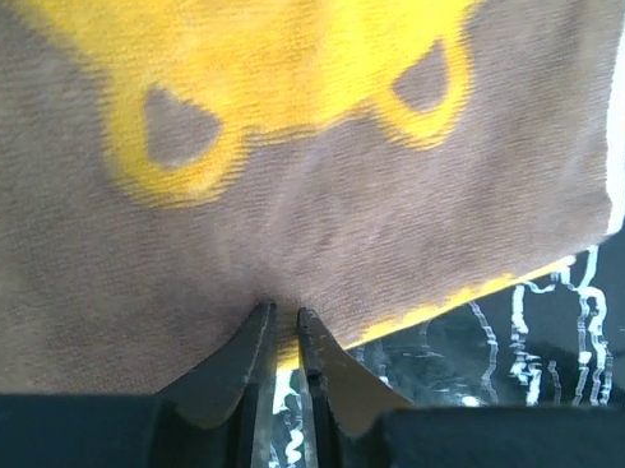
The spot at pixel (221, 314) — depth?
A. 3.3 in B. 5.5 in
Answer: B
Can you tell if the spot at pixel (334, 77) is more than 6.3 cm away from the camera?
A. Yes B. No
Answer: A
